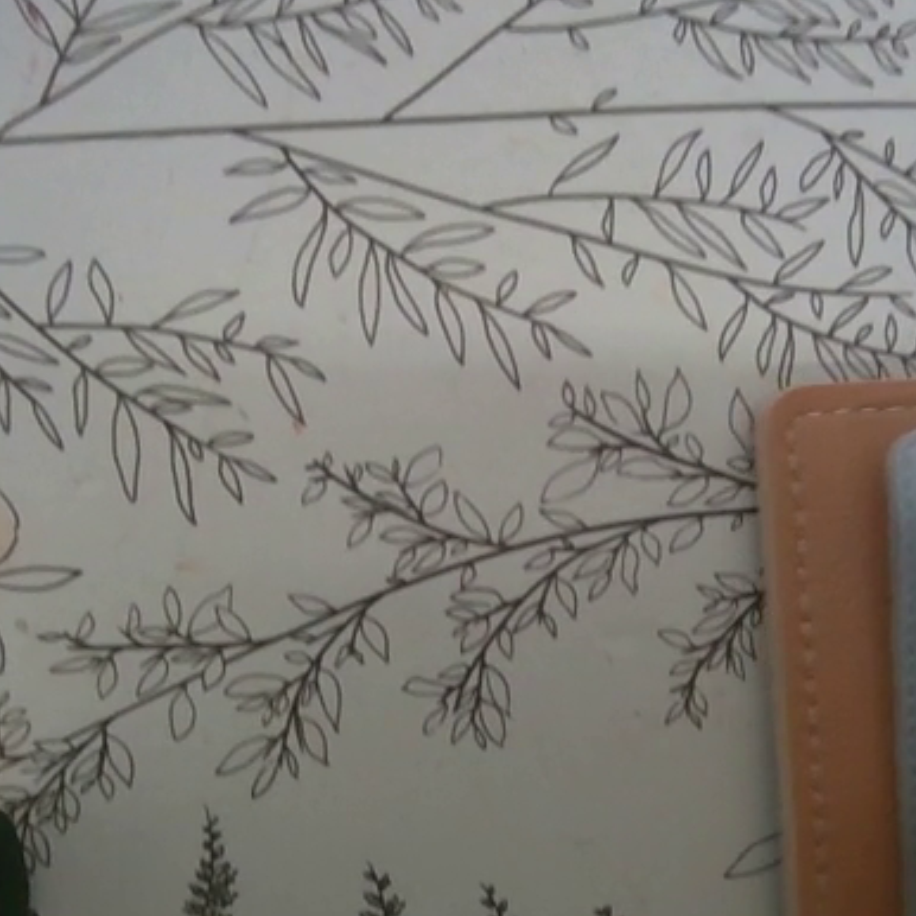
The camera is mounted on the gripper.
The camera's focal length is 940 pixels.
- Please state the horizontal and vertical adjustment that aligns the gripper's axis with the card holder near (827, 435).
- Right: 3.9cm, up: 3.4cm
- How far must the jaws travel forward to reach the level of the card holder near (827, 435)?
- 2.6cm
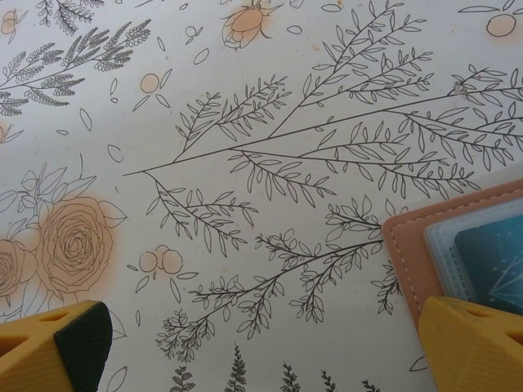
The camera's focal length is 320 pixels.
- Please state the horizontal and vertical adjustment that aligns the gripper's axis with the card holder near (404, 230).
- Right: 4.5cm, up: 1.7cm
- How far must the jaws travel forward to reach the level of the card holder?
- 2.0cm
